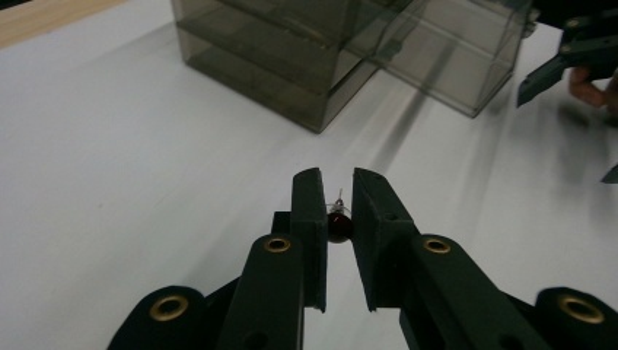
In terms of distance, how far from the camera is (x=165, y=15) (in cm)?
30.3

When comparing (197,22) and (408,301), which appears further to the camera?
(197,22)

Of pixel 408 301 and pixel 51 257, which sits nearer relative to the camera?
pixel 408 301

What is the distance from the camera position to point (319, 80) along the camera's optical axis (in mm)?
199

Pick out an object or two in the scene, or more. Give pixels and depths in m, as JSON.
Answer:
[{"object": "small dark red bead", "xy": [337, 223], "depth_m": 0.098}]

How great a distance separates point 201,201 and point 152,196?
0.095ft

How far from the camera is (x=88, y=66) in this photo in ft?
0.805

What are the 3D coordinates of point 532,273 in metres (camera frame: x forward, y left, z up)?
(0.187, -0.135, -0.059)

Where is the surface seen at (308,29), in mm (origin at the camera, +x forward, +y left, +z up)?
(180, 0, 83)

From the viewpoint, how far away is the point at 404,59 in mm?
312

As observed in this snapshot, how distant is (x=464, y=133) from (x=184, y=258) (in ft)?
0.744

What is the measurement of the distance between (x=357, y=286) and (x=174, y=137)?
5.97 inches

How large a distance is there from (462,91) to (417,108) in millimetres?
61

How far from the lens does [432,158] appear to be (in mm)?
234

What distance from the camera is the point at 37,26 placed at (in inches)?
10.49

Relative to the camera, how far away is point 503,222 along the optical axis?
0.679 feet

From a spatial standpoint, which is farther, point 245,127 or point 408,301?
point 245,127

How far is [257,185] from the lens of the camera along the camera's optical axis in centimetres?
19.9
